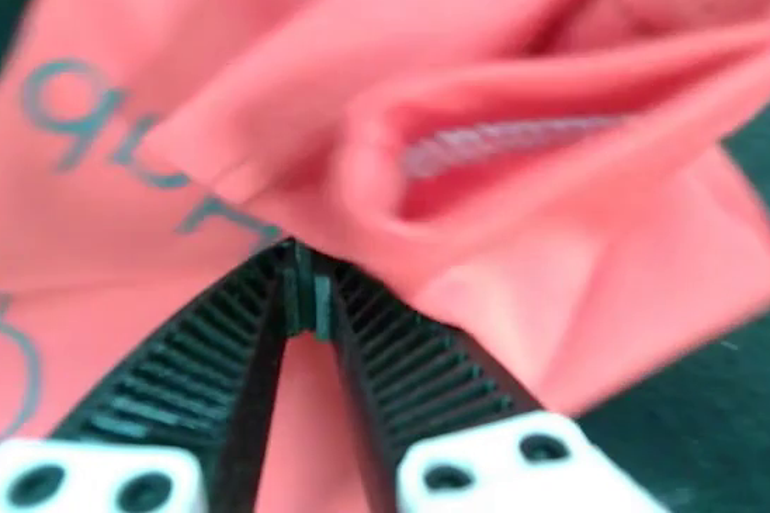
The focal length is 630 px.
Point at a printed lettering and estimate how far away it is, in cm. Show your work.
Location: (82, 130)
Edges: (29, 75), (96, 137)
Apparent size = sqrt((96 - 29)**2 + (137 - 75)**2) = 91 px
Real size ~ 1.8 cm
Depth = focal length * real size / apparent size = 630 * 1.8 / 91 = 12.5 cm
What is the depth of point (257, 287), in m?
0.119
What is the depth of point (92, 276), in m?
0.136
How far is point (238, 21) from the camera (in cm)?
12.7
